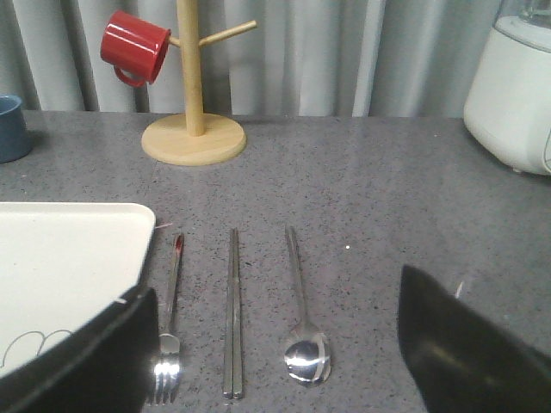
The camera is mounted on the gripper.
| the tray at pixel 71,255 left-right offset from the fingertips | left 19.9 cm |
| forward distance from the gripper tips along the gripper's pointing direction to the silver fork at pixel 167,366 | 15.6 cm |
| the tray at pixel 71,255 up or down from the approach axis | down |
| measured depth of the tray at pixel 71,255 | 41.3 cm |
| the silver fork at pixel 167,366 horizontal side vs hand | left |
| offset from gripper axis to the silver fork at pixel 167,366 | left 8.3 cm, then down 16.0 cm |
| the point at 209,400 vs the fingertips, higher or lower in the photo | lower |
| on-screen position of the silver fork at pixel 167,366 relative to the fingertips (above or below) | below |
